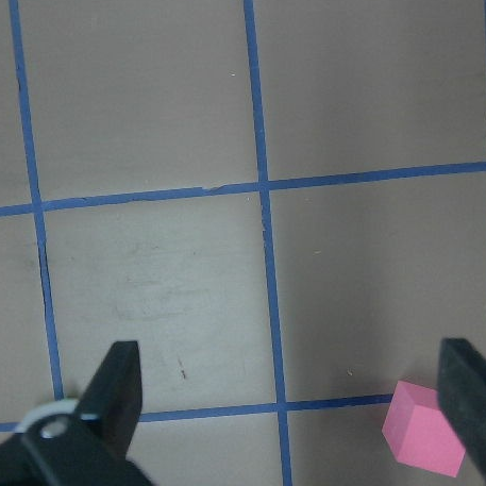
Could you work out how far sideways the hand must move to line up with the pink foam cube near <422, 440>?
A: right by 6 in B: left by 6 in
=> A
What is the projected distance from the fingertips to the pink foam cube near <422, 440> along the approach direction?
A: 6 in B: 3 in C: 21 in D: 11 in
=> D
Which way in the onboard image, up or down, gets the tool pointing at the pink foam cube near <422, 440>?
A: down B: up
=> A
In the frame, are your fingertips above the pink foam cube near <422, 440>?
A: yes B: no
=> A
